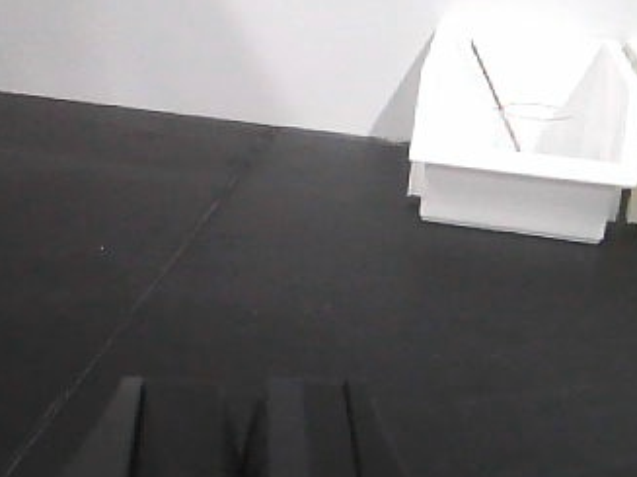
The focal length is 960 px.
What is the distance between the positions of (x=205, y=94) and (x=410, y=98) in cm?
19.7

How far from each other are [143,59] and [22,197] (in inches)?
10.50

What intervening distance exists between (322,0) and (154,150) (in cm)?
21.1

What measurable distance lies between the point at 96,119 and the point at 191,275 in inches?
13.64

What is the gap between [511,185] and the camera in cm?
70.4

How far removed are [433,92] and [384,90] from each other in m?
0.207

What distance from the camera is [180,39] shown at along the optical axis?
0.907 meters

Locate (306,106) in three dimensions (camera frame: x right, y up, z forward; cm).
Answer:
(-1.1, 12.8, 91.9)

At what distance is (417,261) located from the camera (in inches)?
25.74

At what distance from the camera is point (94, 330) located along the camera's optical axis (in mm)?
529

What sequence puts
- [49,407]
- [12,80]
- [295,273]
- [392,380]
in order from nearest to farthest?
[49,407]
[392,380]
[295,273]
[12,80]

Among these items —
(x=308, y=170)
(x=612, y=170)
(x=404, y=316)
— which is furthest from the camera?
(x=308, y=170)

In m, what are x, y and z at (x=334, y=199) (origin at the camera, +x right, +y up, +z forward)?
(0.013, 0.031, 0.751)

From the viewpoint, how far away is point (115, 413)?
0.104 m

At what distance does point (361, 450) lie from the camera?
99 mm

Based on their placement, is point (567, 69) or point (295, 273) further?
point (567, 69)

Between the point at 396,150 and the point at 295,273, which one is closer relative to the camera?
the point at 295,273

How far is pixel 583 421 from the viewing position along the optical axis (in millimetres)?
487

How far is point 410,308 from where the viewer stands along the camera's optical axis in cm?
59.0

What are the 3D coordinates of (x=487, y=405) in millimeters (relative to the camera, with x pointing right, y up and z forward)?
(85, -84, 493)

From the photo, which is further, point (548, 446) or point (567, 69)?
point (567, 69)

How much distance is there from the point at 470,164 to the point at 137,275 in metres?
0.251

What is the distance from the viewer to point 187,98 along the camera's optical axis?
0.929 meters
